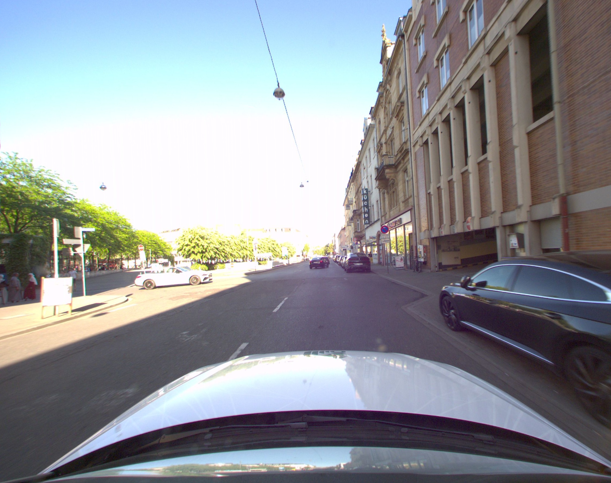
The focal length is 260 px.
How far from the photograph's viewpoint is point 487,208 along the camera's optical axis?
10.00 metres

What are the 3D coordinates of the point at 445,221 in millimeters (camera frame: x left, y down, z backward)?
(-7281, -1000, -13042)

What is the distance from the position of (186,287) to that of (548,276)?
18.5 meters

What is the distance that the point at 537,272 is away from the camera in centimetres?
288

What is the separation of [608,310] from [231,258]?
189 feet

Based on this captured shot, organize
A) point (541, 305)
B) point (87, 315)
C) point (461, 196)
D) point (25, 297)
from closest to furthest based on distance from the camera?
point (541, 305)
point (87, 315)
point (461, 196)
point (25, 297)

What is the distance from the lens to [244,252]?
58.6 meters

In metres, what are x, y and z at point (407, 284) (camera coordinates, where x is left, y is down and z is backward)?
(-4.80, 1.98, -11.74)

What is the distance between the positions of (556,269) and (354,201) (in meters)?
52.0

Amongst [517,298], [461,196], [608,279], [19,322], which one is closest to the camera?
[608,279]

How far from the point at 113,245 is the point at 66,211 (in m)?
20.6

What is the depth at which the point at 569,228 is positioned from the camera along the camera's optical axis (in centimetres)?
640

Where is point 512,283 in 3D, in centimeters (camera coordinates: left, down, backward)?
(-274, 55, -324)

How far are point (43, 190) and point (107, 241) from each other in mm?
12900

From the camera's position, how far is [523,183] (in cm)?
784

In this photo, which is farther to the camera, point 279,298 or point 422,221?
point 422,221

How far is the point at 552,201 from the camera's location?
21.7 feet

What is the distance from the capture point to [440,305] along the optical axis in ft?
17.3

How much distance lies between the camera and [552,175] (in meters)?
7.06

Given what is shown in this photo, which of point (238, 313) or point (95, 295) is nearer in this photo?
point (238, 313)

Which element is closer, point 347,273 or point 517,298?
point 517,298

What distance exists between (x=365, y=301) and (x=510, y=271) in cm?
522

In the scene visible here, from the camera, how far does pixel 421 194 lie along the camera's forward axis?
16.5 metres
